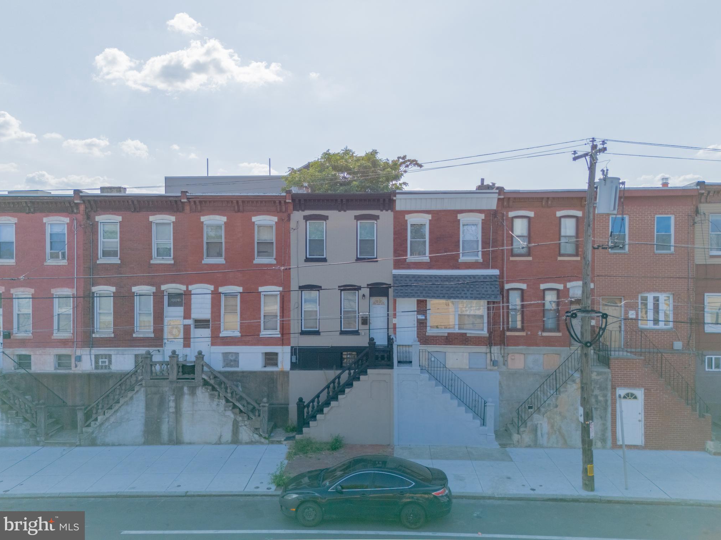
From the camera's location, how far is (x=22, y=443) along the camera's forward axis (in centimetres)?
1949

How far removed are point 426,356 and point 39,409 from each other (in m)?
14.5

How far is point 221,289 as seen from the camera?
70.8 feet

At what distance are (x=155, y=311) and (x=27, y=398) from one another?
574 centimetres

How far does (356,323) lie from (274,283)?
3.75 metres

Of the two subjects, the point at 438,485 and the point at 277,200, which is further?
the point at 277,200

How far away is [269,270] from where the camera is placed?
849 inches

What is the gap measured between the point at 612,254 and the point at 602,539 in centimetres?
1165

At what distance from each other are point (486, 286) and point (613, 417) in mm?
6426

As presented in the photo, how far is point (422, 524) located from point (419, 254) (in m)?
11.0

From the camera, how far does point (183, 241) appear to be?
2160 centimetres

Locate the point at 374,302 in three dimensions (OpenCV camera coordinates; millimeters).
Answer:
(554, 1345, 21686)

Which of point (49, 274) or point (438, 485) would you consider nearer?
point (438, 485)

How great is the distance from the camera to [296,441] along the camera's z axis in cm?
1888

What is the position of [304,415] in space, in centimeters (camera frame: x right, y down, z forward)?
(-206, 537, 1948)

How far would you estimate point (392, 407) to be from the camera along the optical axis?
63.3 feet

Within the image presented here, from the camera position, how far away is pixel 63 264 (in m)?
21.6

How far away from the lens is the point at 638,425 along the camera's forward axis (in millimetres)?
18659

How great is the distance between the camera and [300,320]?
2159 cm

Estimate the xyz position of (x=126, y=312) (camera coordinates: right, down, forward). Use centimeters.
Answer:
(-955, 173, 2161)
